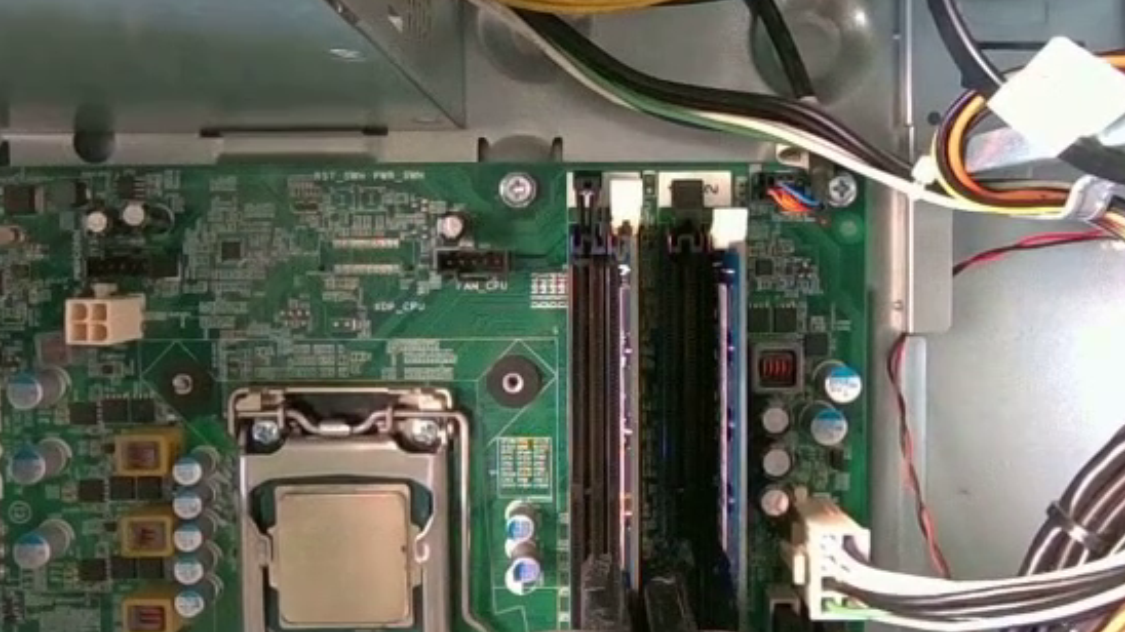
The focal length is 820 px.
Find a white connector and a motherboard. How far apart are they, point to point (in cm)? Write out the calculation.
White connector: at (824, 532), depth ≈ 16.4 cm
Motherboard: at (282, 429), depth ≈ 18.2 cm
Gap in the image plane ≈ 11.7 cm
Depth gap = 18.2 − 16.4 = 1.8 cm
Total distance = √(gap in the image plane² + depth gap²) = √(11.7² + 1.8²) = 11.8 cm
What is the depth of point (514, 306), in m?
0.185
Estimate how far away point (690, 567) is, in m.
0.171
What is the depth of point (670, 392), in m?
0.171
